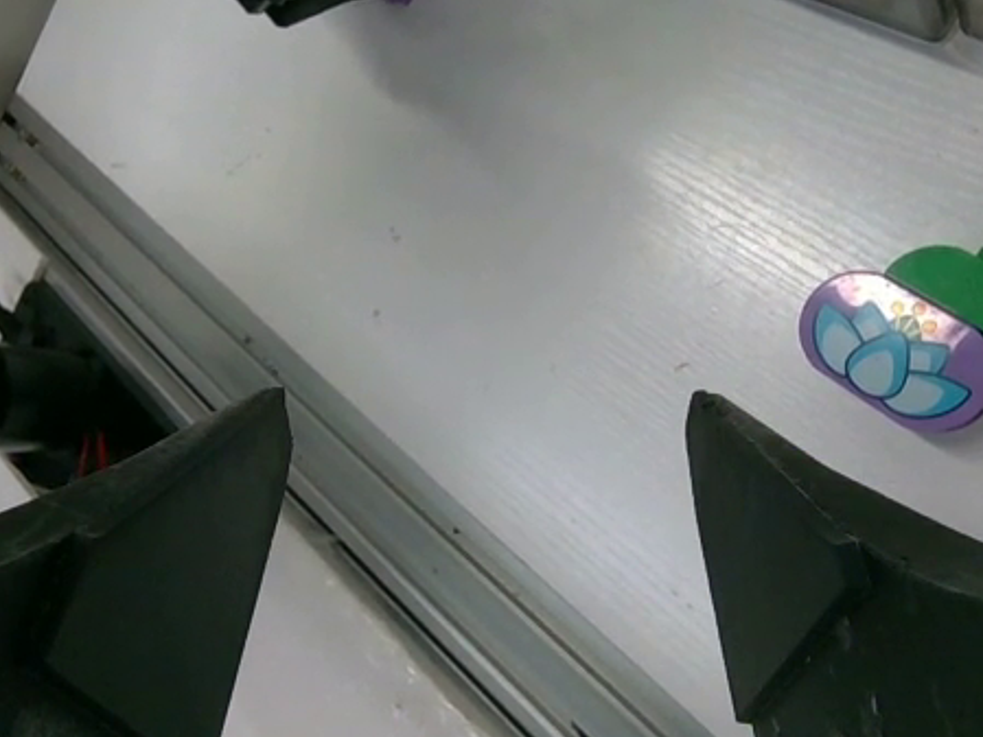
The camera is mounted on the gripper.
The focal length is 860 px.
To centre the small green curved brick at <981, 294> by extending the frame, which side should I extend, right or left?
right

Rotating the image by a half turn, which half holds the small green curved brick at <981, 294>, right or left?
left

